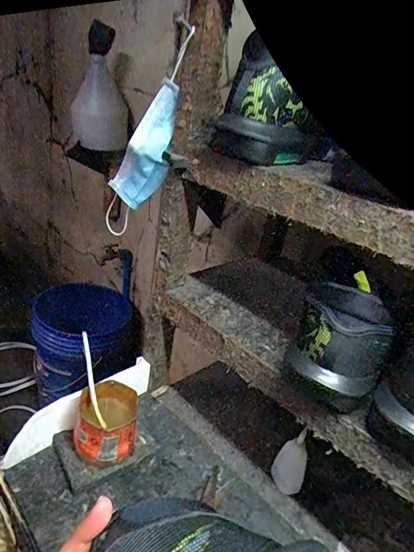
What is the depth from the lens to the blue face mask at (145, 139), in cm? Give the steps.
Edges: (194, 25), (108, 230)
Actual size across the view ~ 28.3 cm
Apparent size = sqrt((194 - 108)**2 + (230 - 25)**2) = 222 px
Focal length ~ 380 px
Distance = focal length * actual size / apparent size = 380 * 28.3 / 222 = 48.4 cm
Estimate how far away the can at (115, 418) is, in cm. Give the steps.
Edges: (106, 380), (106, 466)
Actual size across the view ~ 11.4 cm
Apparent size = 466 - 380 = 86 px
Distance = focal length * actual size / apparent size = 380 * 11.4 / 86 = 50.4 cm
